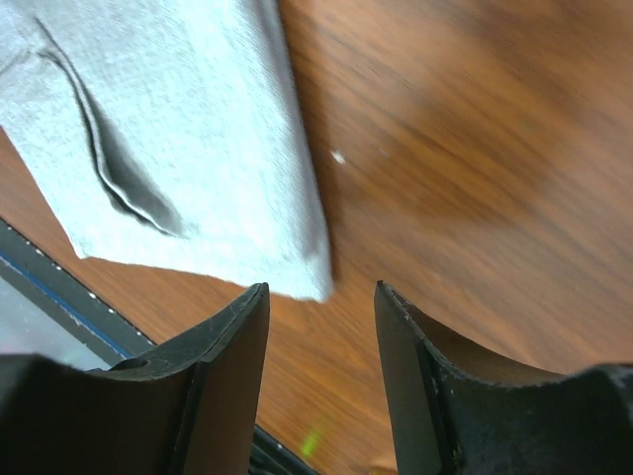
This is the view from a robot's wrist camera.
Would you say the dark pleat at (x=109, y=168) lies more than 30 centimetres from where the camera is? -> no
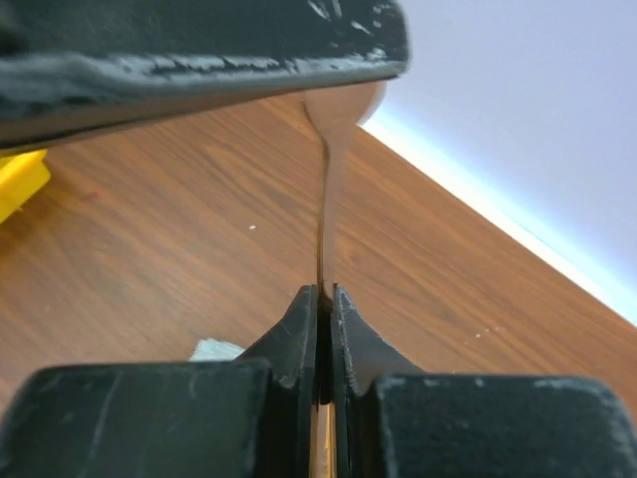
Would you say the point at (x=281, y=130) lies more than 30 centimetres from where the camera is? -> yes
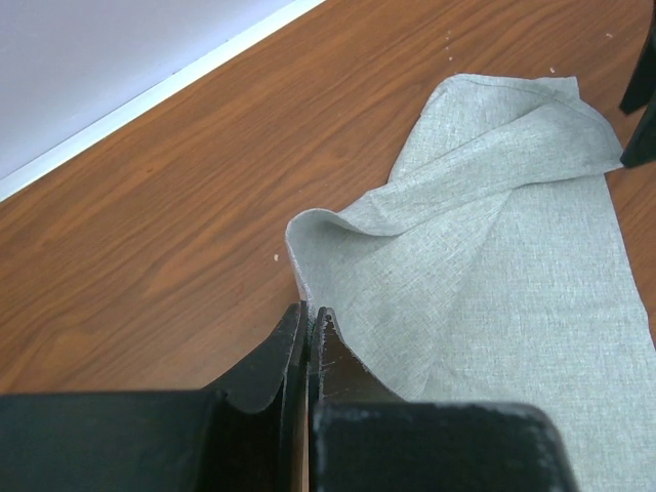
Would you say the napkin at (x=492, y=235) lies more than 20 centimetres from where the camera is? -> yes
